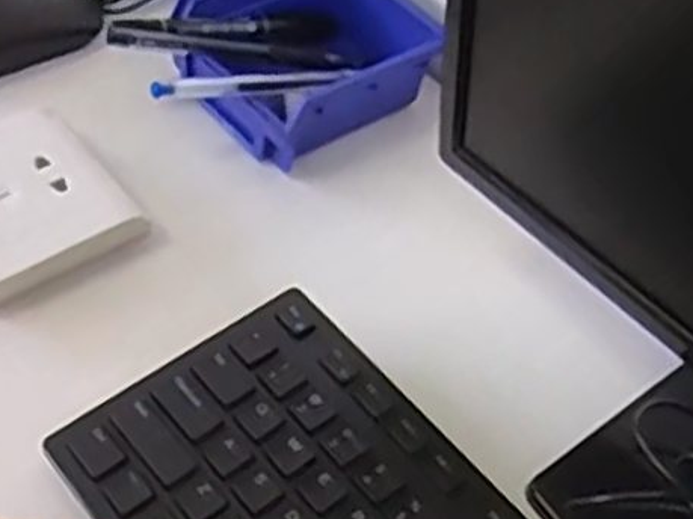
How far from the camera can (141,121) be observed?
51.5cm

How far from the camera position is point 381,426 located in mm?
391

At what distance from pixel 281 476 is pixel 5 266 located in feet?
0.485

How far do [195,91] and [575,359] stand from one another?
212 mm

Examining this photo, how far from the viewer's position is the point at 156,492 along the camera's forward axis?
1.198 feet

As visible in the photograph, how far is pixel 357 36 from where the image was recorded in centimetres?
57.8

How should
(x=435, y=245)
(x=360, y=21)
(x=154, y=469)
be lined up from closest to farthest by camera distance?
(x=154, y=469)
(x=435, y=245)
(x=360, y=21)

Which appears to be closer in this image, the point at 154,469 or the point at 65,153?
the point at 154,469

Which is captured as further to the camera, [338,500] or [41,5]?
[41,5]

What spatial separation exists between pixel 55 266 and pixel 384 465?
6.65 inches

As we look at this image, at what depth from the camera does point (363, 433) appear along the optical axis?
0.388 meters

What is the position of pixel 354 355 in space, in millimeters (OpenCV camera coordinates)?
(3, 39, 413)

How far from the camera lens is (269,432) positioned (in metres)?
0.386

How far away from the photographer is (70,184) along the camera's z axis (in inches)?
17.80

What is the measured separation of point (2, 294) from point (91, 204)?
5.7 centimetres

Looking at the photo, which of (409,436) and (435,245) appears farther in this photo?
(435,245)

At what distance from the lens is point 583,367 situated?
43.8cm

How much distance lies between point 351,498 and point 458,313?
0.124 metres

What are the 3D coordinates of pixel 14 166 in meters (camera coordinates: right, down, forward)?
(-0.151, -0.042, 0.451)

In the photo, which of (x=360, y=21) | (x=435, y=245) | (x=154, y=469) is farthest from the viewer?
(x=360, y=21)

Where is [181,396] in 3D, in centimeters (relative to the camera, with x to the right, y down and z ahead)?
(-6.4, 5.4, 39.1)

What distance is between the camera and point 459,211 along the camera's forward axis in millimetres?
500

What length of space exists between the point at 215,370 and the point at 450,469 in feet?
0.328
